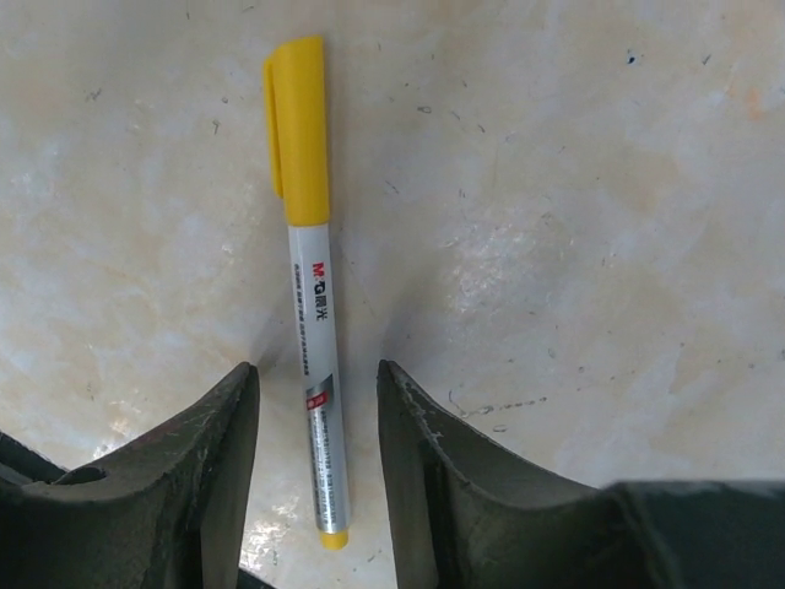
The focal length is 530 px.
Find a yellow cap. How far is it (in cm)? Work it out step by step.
Location: (294, 66)
Opposite edges: (292, 42), (300, 226)
Size in pixels = √((300 − 292)² + (226 − 42)²) = 184 px
Real size ≈ 4.2 cm
Depth = focal length × real size / size in pixels = 530 × 4.2 / 184 = 12.1 cm
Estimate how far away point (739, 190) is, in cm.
12.8
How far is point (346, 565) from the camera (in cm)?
17.4
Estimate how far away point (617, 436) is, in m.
0.153
